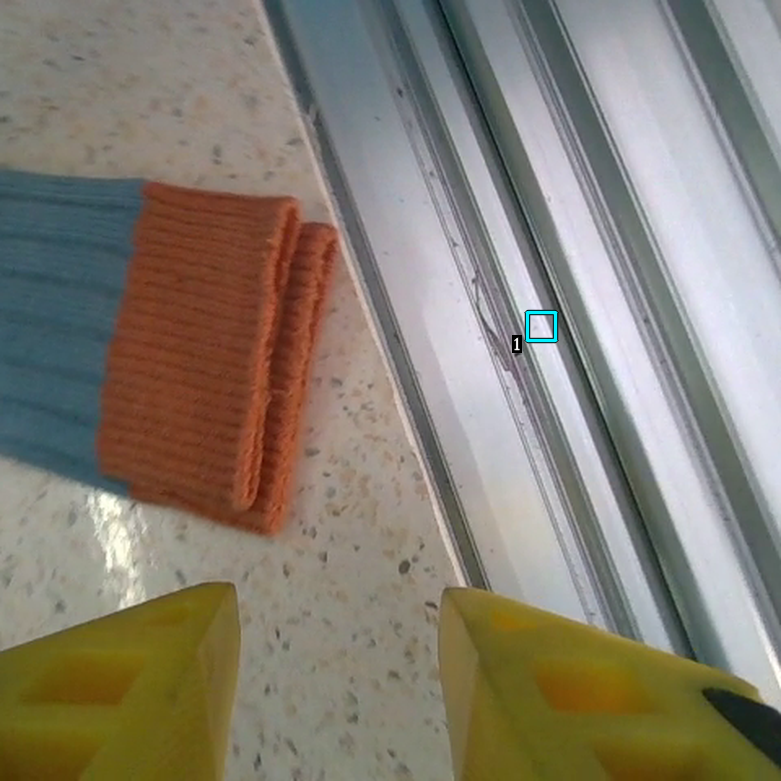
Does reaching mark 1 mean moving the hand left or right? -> right
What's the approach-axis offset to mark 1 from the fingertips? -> 8.3 centimetres
